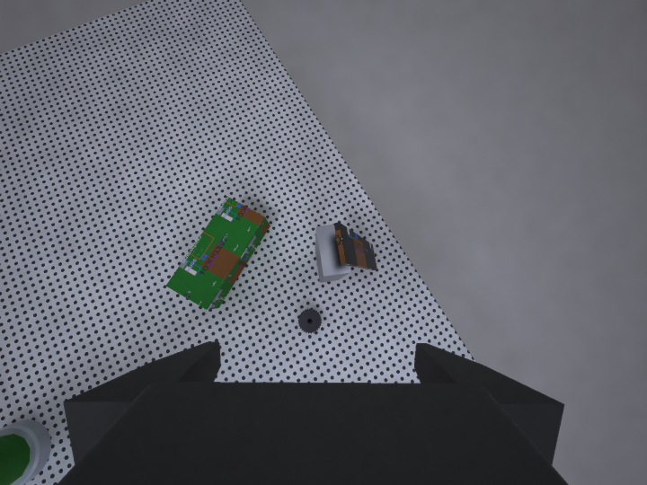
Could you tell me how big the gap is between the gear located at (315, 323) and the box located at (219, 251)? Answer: about 0.131 m
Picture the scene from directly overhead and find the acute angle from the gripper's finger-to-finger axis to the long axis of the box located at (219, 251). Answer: about 62°
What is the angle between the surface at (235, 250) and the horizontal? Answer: about 0°
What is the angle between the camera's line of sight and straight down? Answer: about 12°
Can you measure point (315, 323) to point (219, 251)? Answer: about 0.202 m
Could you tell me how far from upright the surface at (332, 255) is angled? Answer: about 90°
